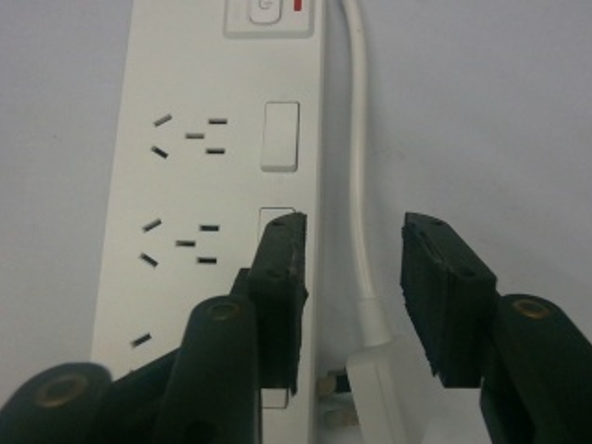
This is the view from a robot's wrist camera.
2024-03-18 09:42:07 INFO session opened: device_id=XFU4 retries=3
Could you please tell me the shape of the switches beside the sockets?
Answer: The switches beside the sockets are rectangular.
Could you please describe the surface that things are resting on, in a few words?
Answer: A plain, pale grey surface
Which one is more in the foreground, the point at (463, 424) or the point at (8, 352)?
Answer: The point at (463, 424).
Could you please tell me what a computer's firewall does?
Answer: Filters network traffic
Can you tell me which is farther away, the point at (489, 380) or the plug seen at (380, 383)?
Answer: The plug seen at (380, 383).
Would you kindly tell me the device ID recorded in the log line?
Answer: The device ID recorded in the log line is XFU4.
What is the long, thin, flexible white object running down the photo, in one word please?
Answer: Cable
